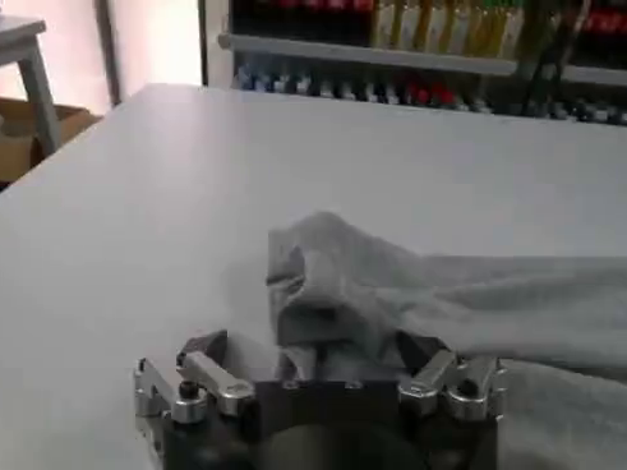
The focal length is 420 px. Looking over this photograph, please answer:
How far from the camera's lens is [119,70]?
1.88m

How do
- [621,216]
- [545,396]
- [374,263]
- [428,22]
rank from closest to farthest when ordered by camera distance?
[545,396] < [374,263] < [621,216] < [428,22]

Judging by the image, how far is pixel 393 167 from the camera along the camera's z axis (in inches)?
17.23

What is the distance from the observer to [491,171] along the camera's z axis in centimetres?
45.3

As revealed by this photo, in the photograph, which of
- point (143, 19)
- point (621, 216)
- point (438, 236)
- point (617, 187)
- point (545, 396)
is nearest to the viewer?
point (545, 396)

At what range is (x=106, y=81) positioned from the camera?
1904 mm

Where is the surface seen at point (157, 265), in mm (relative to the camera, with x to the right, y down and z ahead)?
(-104, 20, 276)

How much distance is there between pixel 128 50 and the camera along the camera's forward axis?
184.7cm

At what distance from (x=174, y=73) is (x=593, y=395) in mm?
2024

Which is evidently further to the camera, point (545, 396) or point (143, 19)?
point (143, 19)

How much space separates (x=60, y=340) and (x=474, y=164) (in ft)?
1.37

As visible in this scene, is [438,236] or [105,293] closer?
[105,293]

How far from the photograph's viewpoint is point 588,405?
0.21 metres

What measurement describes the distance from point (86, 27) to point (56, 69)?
0.27m

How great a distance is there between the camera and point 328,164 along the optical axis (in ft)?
1.41

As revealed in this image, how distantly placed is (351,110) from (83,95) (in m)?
1.90

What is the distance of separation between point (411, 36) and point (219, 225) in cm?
114.2

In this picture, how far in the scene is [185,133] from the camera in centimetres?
46.3

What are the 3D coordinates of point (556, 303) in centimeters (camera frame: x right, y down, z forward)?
(15.4, 4.4, 27.5)

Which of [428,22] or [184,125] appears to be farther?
[428,22]

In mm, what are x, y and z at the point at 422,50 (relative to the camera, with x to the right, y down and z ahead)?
(319, -546, 1269)

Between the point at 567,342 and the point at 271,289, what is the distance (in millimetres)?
173

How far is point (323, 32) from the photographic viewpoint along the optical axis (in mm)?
1268
